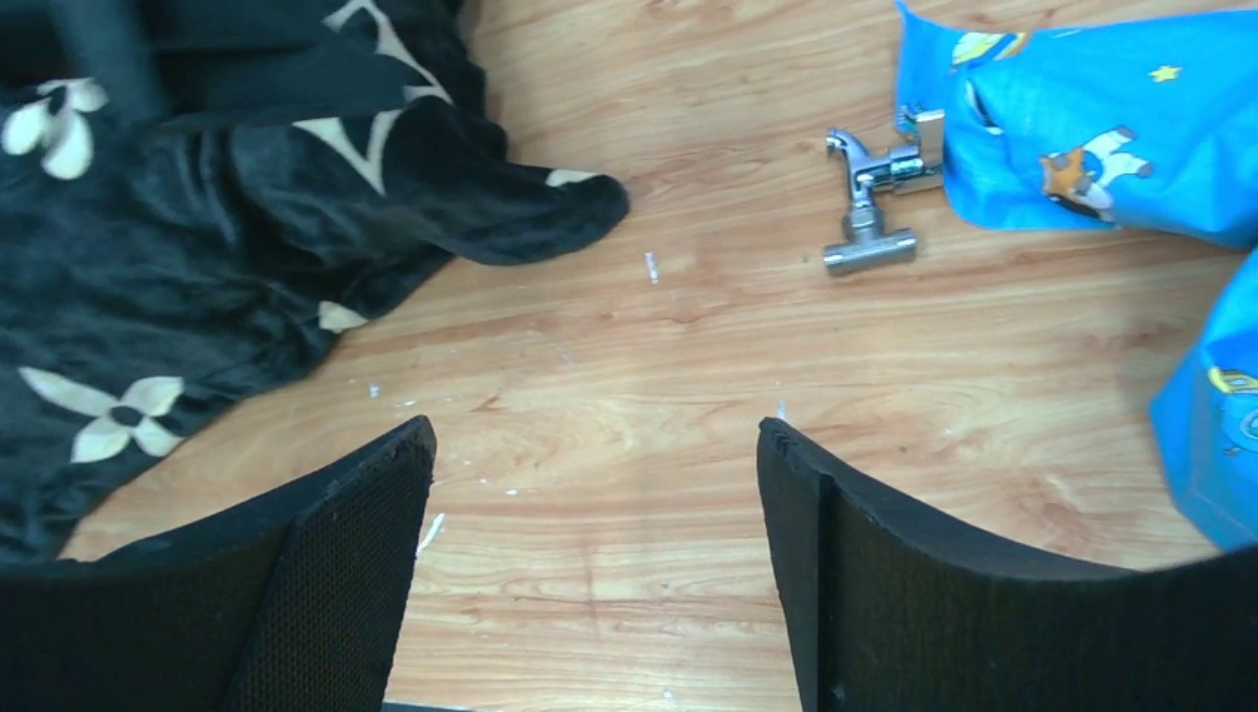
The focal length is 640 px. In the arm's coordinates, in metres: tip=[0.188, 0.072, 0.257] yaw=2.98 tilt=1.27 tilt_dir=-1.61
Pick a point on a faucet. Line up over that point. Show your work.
Faucet: at (905, 171)
Where the gripper would land: (779, 538)
Error right in the image ~ 0.099 m
Error up in the image ~ 0.207 m
Image right, in the arm's axes = (cos(yaw), sin(yaw)) = (cos(2.98), sin(2.98)) = (-0.987, 0.161)
Image up, in the arm's axes = (-sin(yaw), cos(yaw)) = (-0.161, -0.987)
Move = error right * image right + error up * image up = 0.099 * (-0.987, 0.161) + 0.207 * (-0.161, -0.987) = (-0.131, -0.188) m
New position = tip + move = (0.188, 0.072) + (-0.131, -0.188) = (0.057, -0.116) m
Distance to move = sqrt((-0.131)**2 + (-0.188)**2) = 0.229 m
Lined up before the move (within 0.02 m)? 0.229 >= 0.02, so no
